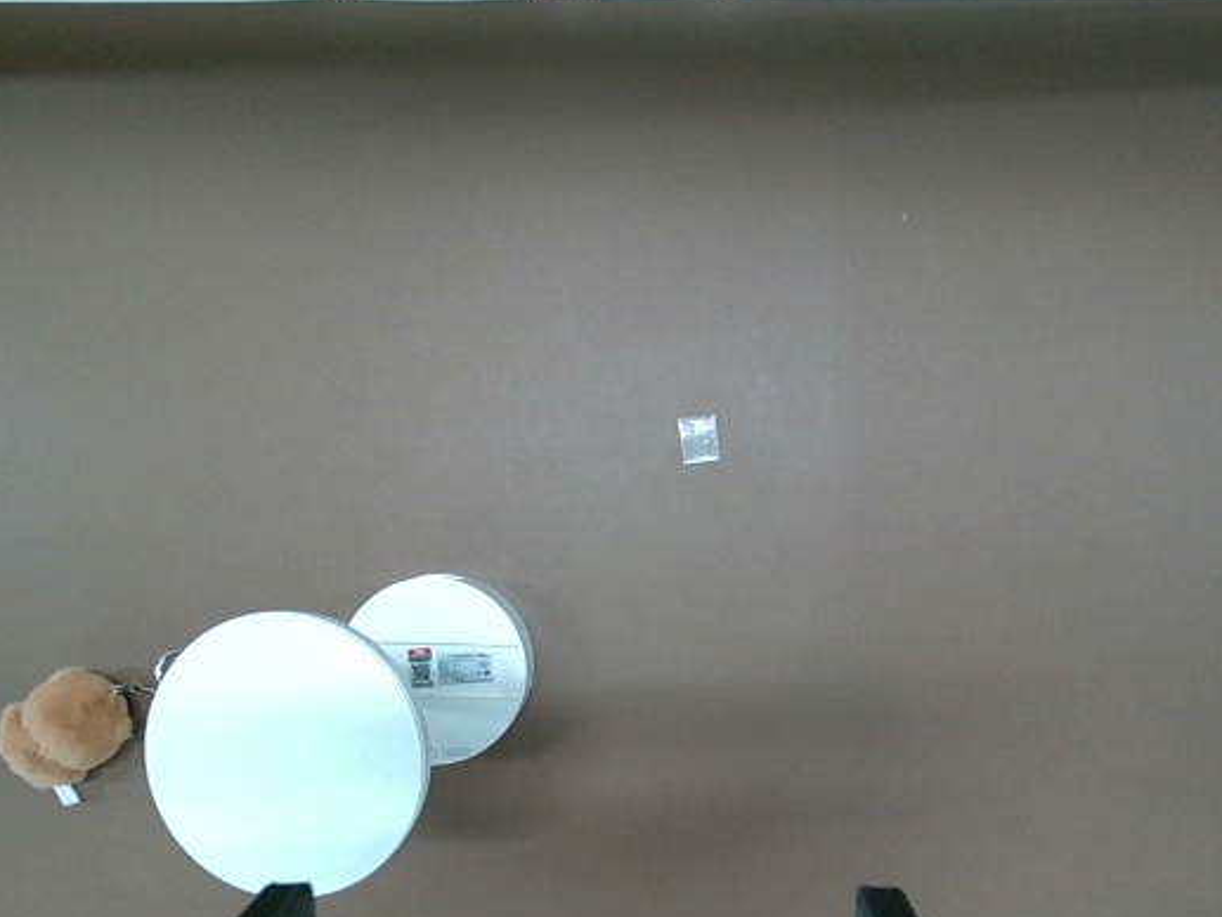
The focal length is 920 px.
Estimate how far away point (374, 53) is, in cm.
58.2
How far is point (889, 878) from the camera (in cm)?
60.2
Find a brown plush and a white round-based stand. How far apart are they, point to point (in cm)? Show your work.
Brown plush: at (74, 722), depth ≈ 56.0 cm
White round-based stand: at (457, 644), depth ≈ 57.0 cm
Gap across the image ≈ 24.0 cm
Depth gap = 57.0 − 56.0 = 1.0 cm
Distance = √(gap across the image² + depth gap²) = √(24.0² + 1.0²) = 24.0 cm
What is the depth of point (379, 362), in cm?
59.0
